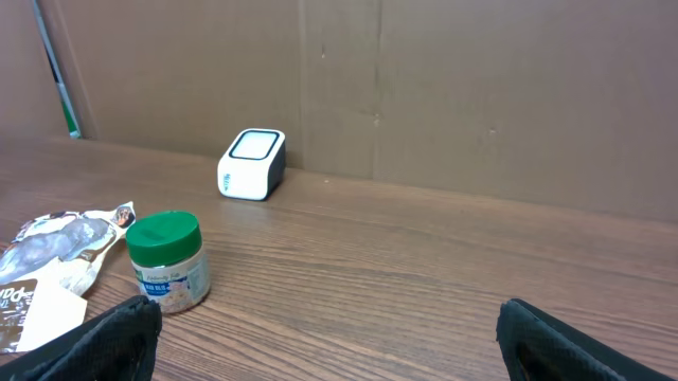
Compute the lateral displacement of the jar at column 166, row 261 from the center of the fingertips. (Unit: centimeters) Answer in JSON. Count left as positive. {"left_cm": 15.5}
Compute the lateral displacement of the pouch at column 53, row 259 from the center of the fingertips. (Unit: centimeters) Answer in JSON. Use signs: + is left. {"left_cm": 30.5}
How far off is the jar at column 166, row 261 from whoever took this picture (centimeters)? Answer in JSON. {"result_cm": 31.2}
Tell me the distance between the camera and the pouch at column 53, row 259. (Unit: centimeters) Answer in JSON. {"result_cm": 36.6}
